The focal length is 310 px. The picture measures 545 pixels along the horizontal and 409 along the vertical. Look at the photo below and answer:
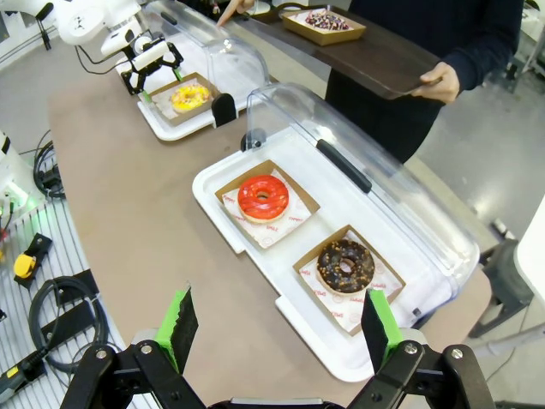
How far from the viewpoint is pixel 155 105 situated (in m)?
0.70

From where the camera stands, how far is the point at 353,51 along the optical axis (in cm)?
53.7

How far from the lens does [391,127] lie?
76.1 cm

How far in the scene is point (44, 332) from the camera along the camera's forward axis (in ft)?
1.74

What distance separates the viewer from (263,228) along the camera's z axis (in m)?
0.53

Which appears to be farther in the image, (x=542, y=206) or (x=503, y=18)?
(x=542, y=206)

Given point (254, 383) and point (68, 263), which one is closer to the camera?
point (254, 383)

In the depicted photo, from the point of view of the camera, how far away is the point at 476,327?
1.23 meters

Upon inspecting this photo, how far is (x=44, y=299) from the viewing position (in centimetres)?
58.1

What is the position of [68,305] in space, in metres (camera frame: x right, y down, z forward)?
(-0.469, 0.229, 0.579)

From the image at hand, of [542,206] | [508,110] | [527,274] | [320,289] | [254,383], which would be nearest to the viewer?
[254,383]

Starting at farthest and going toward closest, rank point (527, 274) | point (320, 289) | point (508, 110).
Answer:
1. point (508, 110)
2. point (527, 274)
3. point (320, 289)

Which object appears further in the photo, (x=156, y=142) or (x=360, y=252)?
(x=156, y=142)

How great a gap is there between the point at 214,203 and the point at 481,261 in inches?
54.53

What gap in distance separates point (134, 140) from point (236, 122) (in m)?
0.24

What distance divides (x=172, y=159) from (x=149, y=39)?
0.853 feet

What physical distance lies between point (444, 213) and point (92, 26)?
678 mm

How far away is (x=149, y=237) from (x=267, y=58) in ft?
6.86

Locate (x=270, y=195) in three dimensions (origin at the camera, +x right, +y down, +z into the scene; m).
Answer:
(-0.004, -0.016, 0.541)

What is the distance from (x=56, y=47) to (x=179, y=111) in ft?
11.14

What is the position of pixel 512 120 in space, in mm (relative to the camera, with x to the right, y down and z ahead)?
(2261, -804, 2232)

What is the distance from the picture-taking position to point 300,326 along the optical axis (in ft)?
1.43

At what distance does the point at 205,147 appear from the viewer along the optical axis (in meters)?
0.65
